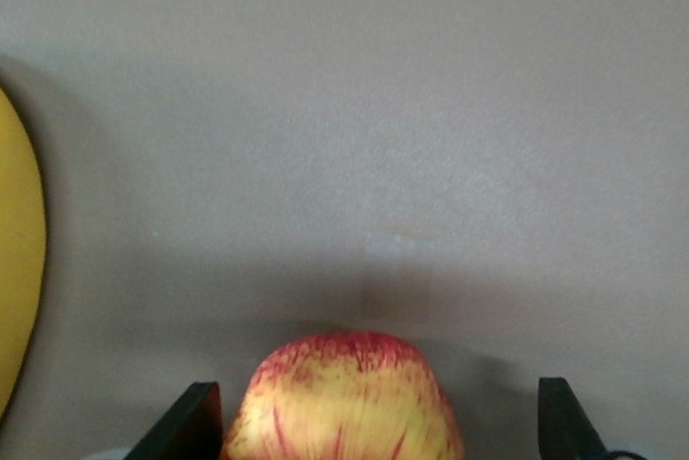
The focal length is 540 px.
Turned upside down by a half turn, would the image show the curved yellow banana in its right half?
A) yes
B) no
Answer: A
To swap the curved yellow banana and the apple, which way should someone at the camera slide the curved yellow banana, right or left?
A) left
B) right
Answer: B
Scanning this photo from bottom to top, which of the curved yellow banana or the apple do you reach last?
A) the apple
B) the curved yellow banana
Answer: B
